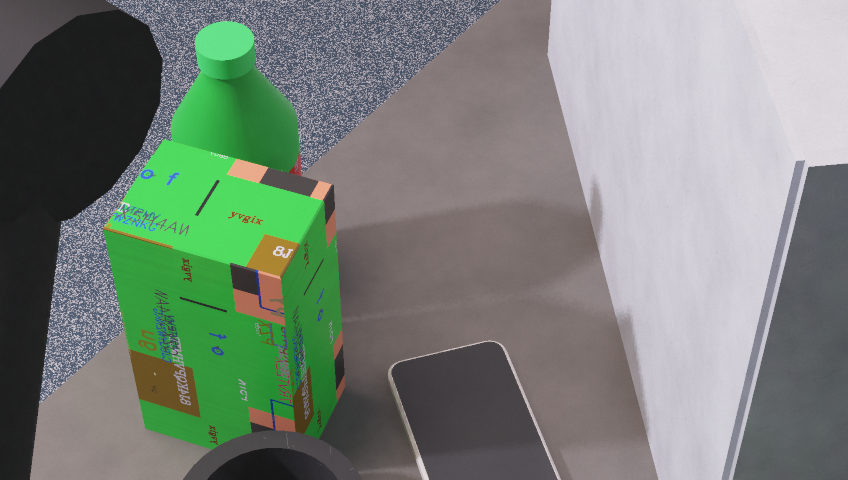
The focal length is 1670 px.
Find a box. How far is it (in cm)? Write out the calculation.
Pixel: (228, 296)
Edge pixels: (118, 298), (339, 285)
Size in pixels = sqrt((339 - 118)^2 + (298 - 285)^2) = 221 px
Physical size: about 11.3 cm
Depth = focal length * physical size / size in pixels = 1670 * 11.3 / 221 = 85.4 cm
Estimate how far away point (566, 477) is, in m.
0.905
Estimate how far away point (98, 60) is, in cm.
44.5
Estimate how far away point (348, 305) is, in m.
0.986
